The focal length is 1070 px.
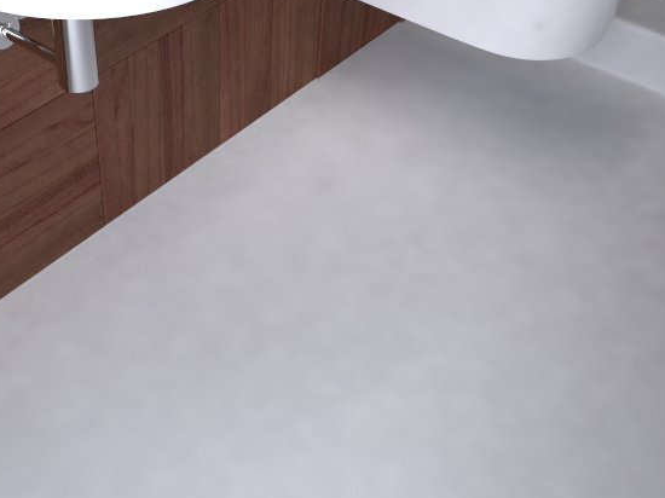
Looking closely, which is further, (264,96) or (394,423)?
(264,96)

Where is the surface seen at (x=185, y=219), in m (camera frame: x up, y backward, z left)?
(0.05, -1.94, 0.27)

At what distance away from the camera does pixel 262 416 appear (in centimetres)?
162

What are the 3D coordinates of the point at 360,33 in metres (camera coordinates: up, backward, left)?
(0.48, -2.36, -0.06)

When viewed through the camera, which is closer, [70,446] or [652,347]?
[70,446]

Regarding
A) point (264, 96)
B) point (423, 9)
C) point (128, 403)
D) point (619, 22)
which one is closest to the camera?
point (128, 403)

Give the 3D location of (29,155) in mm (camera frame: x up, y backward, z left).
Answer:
(147, -1653, 474)

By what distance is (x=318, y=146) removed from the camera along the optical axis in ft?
6.97

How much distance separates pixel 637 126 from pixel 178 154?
3.14 feet

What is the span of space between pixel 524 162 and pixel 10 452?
1130mm

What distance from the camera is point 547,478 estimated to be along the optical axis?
1580mm

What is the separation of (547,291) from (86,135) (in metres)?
0.82

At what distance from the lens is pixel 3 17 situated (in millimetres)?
1461

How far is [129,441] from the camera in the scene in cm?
157

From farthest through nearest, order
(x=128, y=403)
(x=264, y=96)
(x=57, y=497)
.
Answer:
(x=264, y=96)
(x=128, y=403)
(x=57, y=497)

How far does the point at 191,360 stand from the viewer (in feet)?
5.55

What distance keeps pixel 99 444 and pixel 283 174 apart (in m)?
0.70

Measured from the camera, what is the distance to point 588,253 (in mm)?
1945

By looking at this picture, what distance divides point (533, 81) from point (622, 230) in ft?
1.60

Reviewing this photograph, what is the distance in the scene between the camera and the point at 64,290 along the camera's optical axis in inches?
70.2

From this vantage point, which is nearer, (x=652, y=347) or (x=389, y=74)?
(x=652, y=347)

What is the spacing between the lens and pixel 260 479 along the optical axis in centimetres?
154

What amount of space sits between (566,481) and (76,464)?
0.70 meters
